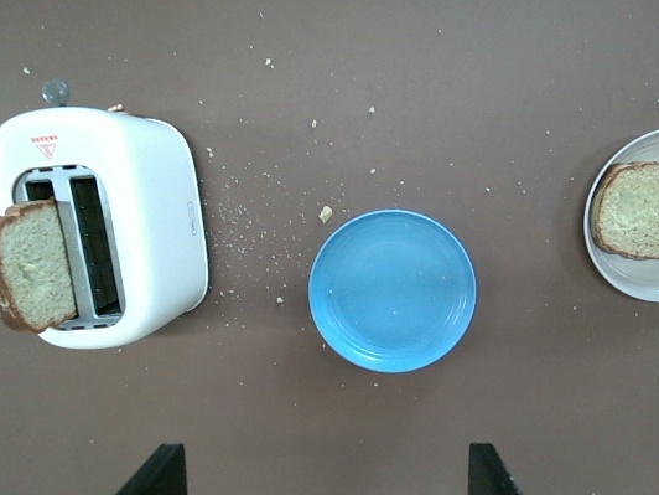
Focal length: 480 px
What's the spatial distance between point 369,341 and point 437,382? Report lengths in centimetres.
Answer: around 10.4 cm
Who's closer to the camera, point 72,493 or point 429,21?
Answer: point 429,21
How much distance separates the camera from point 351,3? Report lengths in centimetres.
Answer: around 54.7 cm
